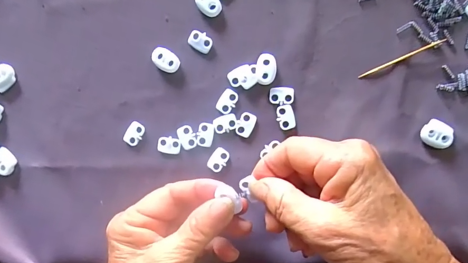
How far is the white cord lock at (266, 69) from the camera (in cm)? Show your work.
Edges: (266, 53), (266, 85)
Real size ≈ 2.4 cm
Size in the image = 85 - 53 = 32 px
Focal length ≈ 340 px
Distance from the camera = focal length · real size / size in the image = 340 · 2.4 / 32 = 25.5 cm
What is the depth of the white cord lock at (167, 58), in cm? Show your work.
Edges: (152, 51), (178, 69)
Real size ≈ 2.4 cm
Size in the image = √((178 - 152)² + (69 - 51)²) = 32 px
Distance from the camera = focal length · real size / size in the image = 340 · 2.4 / 32 = 25.5 cm
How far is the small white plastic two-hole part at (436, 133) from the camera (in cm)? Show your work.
Edges: (419, 133), (453, 133)
Real size ≈ 2.5 cm
Size in the image = 453 - 419 = 34 px
Distance from the camera = focal length · real size / size in the image = 340 · 2.5 / 34 = 25.0 cm
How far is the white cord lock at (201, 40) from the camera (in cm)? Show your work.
Edges: (189, 35), (211, 47)
Real size ≈ 1.9 cm
Size in the image = √((211 - 189)² + (47 - 35)²) = 25 px
Distance from the camera = focal length · real size / size in the image = 340 · 1.9 / 25 = 25.8 cm
